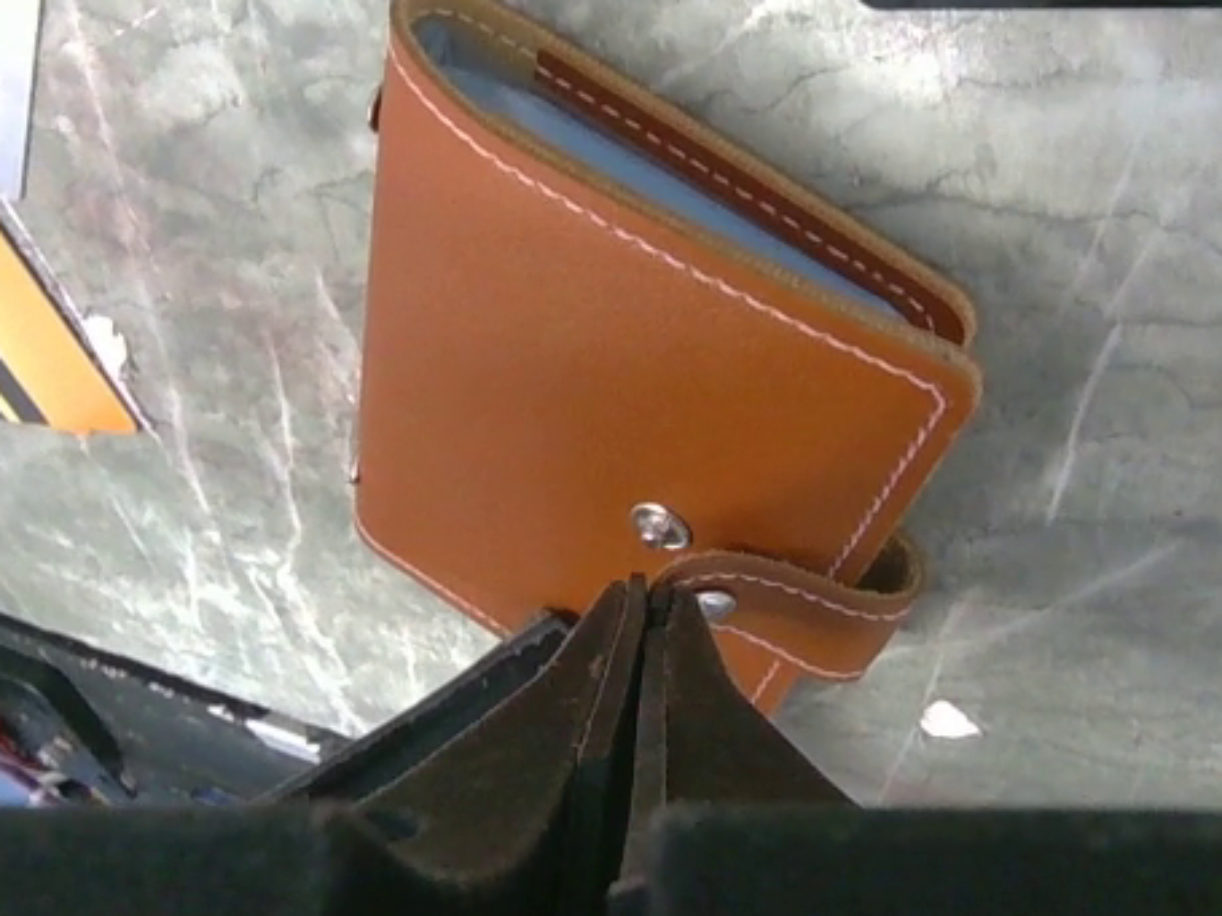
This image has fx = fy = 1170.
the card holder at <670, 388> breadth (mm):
82
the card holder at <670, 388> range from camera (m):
0.14
